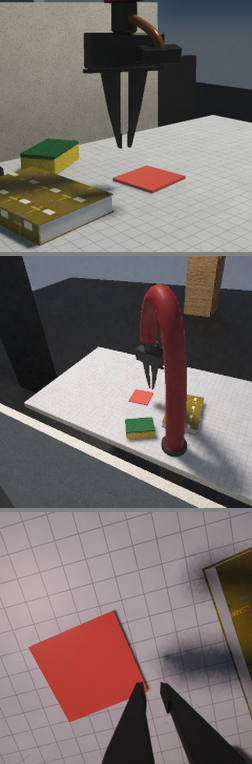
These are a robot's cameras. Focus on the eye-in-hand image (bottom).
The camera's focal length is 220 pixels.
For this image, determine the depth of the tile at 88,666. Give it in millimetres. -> 215 millimetres
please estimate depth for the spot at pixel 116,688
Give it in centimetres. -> 22.2 centimetres
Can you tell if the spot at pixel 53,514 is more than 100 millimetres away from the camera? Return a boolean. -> true
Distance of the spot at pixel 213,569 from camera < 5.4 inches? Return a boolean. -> false
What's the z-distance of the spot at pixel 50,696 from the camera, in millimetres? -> 226 millimetres
